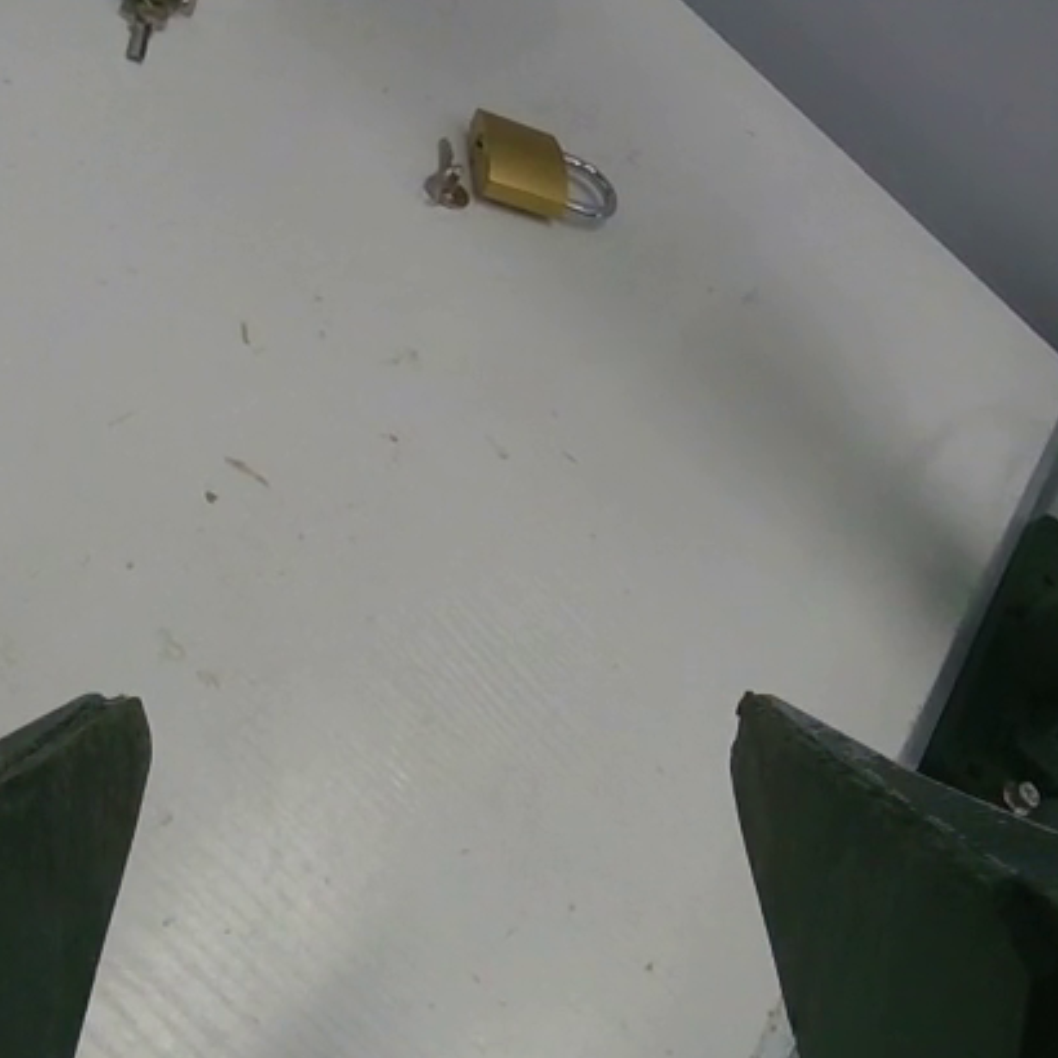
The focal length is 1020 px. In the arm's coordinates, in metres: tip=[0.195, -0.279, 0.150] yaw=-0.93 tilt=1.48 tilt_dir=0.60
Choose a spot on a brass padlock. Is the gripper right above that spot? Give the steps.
Brass padlock: at (525, 171)
Where the gripper would land: (216, 935)
Offset right in the image ≈ 0.082 m
Offset up in the image ≈ 0.324 m
Image right, in the arm's axes = (cos(yaw), sin(yaw)) = (cos(-0.93), sin(-0.93)) = (0.598, -0.802)
Image up, in the arm's axes = (-sin(yaw), cos(yaw)) = (0.802, 0.598)
Move = offset right · image right + offset up · image up = 0.082 · (0.598, -0.802) + 0.324 · (0.802, 0.598) = (0.309, 0.128) m
Target = tip + move = (0.195, -0.279) + (0.309, 0.128) = (0.504, -0.151) m
Length of the move = √(0.309² + 0.128²) = 0.334 m
Lined up (within 0.02 m)? 0.334 ≥ 0.02, so no
